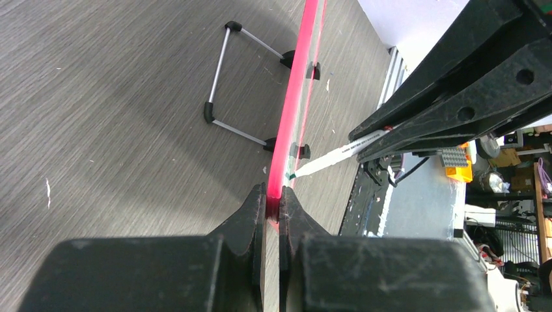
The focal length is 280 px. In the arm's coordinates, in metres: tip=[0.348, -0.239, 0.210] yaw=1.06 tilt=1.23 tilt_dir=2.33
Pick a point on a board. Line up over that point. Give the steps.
Board: pixel (301, 75)
Going straight down, the gripper lands at: (154, 208)
Gap right in the image ≈ -0.007 m, ignoring height (the point only appears right of the landing spot because of the viewpoint)
Gap up in the image ≈ 0.053 m
Image right, in the arm's axes = (cos(yaw), sin(yaw)) = (cos(1.06), sin(1.06)) = (0.489, 0.872)
Image up, in the arm's axes = (-sin(yaw), cos(yaw)) = (-0.872, 0.489)
Move = gap right · image right + gap up · image up = -0.007 · (0.489, 0.872) + 0.053 · (-0.872, 0.489) = (-0.050, 0.020) m
Target = tip + move = (0.348, -0.239) + (-0.050, 0.020) = (0.298, -0.219) m
Length of the move = √((-0.050)² + 0.020²) = 0.054 m
Lined up already (within 0.02 m)? 0.054 ≥ 0.02, so no
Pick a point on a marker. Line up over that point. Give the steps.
Marker: pixel (349, 149)
Going straight down, the gripper lands at: (154, 208)
Gap right in the image ≈ 0.077 m
Gap up in the image ≈ 0.038 m
Image right, in the arm's axes = (cos(yaw), sin(yaw)) = (cos(1.06), sin(1.06)) = (0.489, 0.872)
Image up, in the arm's axes = (-sin(yaw), cos(yaw)) = (-0.872, 0.489)
Move = gap right · image right + gap up · image up = 0.077 · (0.489, 0.872) + 0.038 · (-0.872, 0.489) = (0.005, 0.086) m
Target = tip + move = (0.348, -0.239) + (0.005, 0.086) = (0.353, -0.153) m
Length of the move = √(0.005² + 0.086²) = 0.086 m
Lined up already (within 0.02 m)? 0.086 ≥ 0.02, so no
